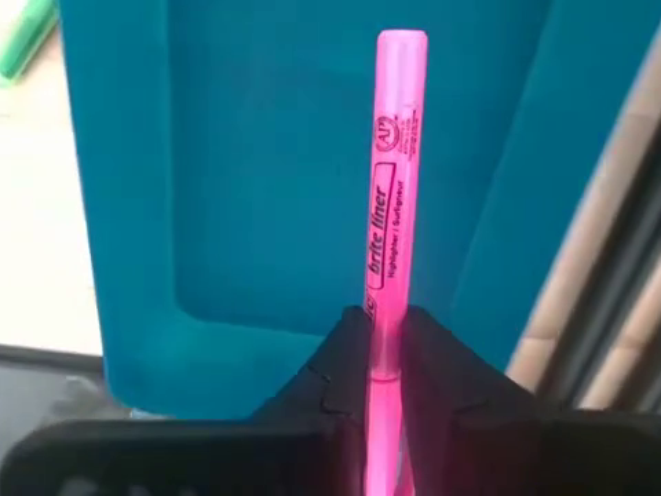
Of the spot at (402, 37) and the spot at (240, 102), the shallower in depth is the spot at (402, 37).
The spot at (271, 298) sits 0.267 meters from the camera.
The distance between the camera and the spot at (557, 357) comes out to 0.273 meters.
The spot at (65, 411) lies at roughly 0.320 meters from the camera.
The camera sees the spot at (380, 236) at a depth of 0.089 meters.
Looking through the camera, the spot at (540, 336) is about 0.272 meters away.
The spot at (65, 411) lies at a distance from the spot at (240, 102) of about 0.262 meters.
